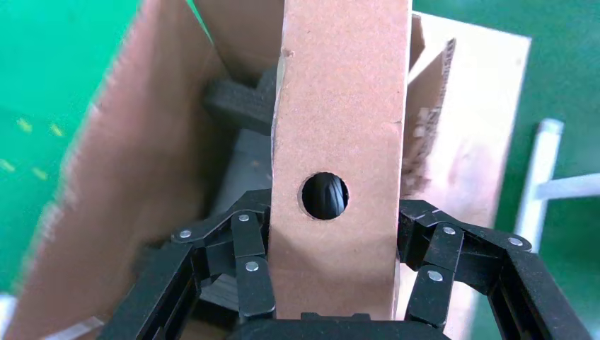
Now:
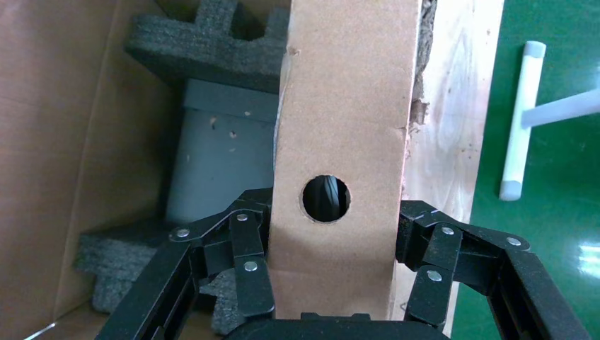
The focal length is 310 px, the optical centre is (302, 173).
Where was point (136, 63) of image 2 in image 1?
[212, 115]
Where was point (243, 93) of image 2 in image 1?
hidden
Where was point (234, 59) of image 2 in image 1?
hidden
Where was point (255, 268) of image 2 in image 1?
on the gripper
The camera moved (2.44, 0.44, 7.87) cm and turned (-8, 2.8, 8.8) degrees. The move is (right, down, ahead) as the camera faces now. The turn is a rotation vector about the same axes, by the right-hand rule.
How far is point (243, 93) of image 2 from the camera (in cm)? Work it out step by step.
Match in image 1: hidden, so can't triangulate
Depth by eye ≈ 42.6 cm
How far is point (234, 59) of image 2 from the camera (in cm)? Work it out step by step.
Match in image 1: hidden, so can't triangulate
Depth by eye ≈ 35.4 cm
